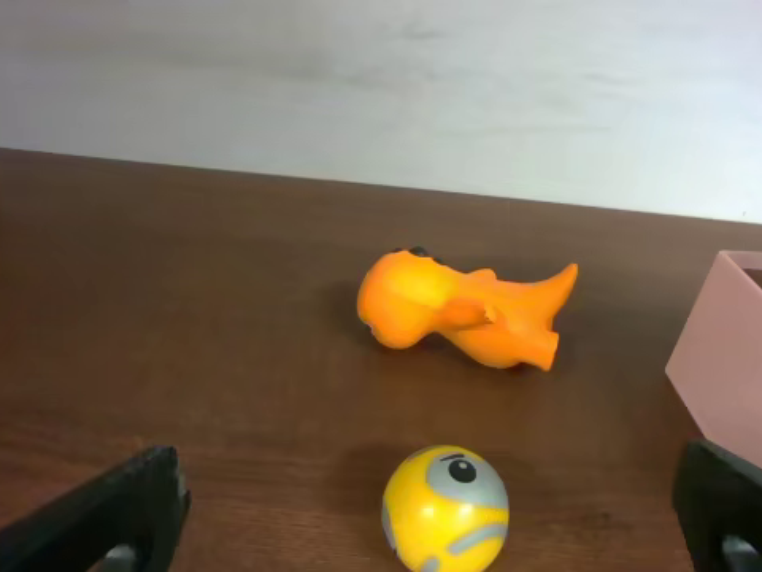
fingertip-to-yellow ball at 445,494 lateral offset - 0.5 cm to the right
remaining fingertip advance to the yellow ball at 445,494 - 8.3 cm
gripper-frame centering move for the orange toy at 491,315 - 3.5 cm to the right and 8.6 cm down
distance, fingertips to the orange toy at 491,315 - 23.2 cm
